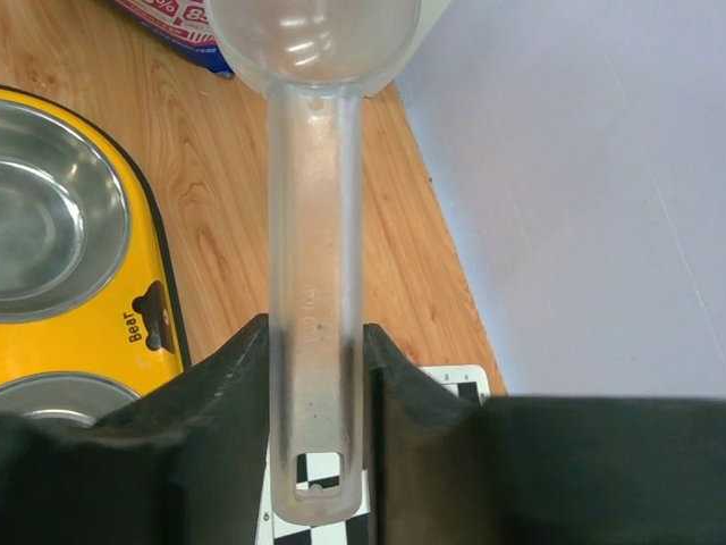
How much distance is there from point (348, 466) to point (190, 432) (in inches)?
2.60

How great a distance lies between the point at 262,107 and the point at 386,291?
234mm

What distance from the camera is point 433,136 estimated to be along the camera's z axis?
0.659 meters

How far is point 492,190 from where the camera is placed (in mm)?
621

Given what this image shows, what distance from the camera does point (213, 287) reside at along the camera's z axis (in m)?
0.401

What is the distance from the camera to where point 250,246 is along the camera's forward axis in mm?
436

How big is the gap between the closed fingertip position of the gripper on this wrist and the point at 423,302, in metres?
0.441

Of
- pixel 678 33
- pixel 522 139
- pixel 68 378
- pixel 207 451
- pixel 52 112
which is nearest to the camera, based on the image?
pixel 207 451

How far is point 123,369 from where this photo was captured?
0.296 metres

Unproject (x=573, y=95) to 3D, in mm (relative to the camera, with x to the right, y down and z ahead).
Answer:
(228, -192, 539)

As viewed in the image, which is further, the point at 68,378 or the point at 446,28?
the point at 446,28

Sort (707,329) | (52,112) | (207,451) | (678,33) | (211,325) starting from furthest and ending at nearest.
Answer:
1. (707,329)
2. (678,33)
3. (211,325)
4. (52,112)
5. (207,451)

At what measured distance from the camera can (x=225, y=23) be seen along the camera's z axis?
0.389 ft

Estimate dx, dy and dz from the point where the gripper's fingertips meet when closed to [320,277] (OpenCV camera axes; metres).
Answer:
(0.004, -0.016, -0.029)

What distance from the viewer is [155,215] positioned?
0.374 meters

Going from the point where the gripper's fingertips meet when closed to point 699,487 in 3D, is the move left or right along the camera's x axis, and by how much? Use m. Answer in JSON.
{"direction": "right", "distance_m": 0.036}

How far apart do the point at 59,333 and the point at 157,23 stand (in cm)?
26.9

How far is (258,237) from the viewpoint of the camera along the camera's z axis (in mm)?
445

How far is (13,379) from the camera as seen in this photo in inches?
10.06

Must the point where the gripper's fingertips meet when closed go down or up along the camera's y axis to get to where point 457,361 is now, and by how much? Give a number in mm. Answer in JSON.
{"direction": "down", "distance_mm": 91}

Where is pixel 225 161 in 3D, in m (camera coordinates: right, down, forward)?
(-0.128, -0.102, 0.442)

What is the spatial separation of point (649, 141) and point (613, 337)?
216mm

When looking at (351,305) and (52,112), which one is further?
(52,112)

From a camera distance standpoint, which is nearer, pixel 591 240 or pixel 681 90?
pixel 681 90

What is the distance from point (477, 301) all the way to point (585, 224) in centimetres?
16.9

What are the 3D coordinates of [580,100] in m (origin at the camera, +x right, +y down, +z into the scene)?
(0.234, -0.186, 0.536)

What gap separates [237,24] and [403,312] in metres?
0.455
